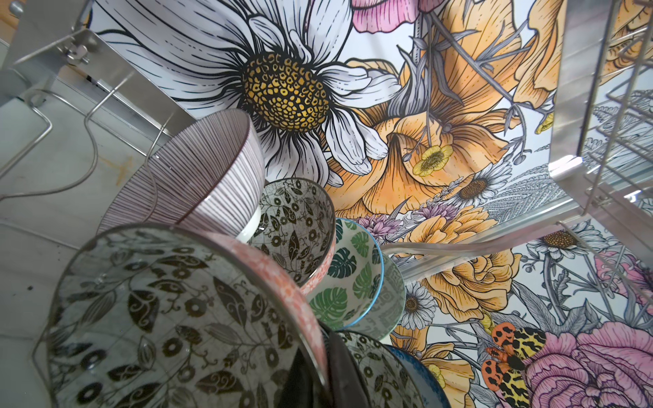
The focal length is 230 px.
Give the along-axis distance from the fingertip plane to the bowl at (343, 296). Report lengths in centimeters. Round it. Roughly 14 centimeters.
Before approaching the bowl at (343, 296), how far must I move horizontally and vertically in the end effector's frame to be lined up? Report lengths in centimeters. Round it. The gripper should go 3 centimeters right and 11 centimeters down.
